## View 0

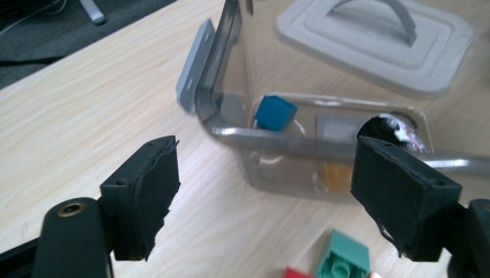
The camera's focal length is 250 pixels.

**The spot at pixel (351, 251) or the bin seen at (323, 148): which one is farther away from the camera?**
The spot at pixel (351, 251)

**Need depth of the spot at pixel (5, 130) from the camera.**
307 millimeters

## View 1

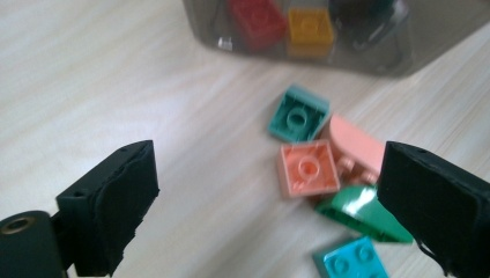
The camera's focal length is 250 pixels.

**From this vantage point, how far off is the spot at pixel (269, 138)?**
186 millimeters

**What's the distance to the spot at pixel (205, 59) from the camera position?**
209 millimeters

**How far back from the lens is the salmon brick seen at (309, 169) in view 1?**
160 millimeters

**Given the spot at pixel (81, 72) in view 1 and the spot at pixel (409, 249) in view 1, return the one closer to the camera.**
The spot at pixel (409, 249) in view 1

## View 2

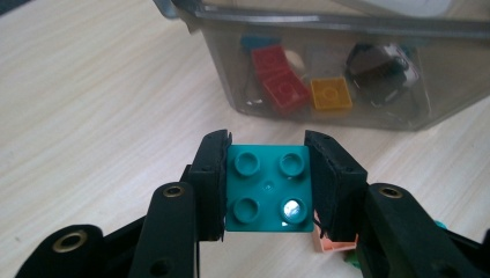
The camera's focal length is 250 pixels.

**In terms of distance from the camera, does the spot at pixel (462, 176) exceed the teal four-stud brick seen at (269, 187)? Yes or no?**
Yes

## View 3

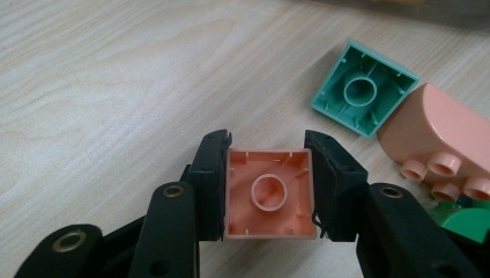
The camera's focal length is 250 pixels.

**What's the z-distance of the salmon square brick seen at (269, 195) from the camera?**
90 millimeters

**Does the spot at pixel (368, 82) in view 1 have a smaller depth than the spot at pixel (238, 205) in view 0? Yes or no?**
Yes

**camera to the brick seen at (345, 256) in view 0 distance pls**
190 millimeters

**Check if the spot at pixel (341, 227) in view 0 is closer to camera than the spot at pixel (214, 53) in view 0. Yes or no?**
No

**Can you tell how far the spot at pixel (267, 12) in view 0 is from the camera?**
398 millimeters

